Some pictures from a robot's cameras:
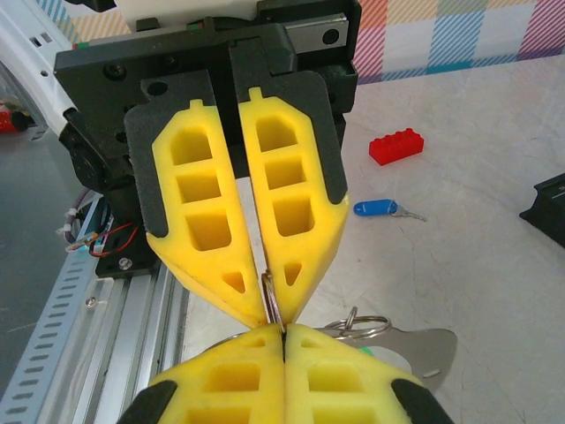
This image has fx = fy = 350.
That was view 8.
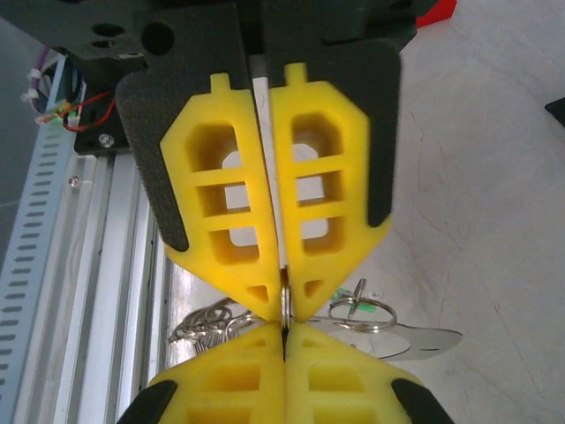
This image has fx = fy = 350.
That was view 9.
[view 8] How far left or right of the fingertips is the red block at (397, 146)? right: 14.9 cm
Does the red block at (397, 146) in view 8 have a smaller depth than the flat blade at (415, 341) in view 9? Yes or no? no
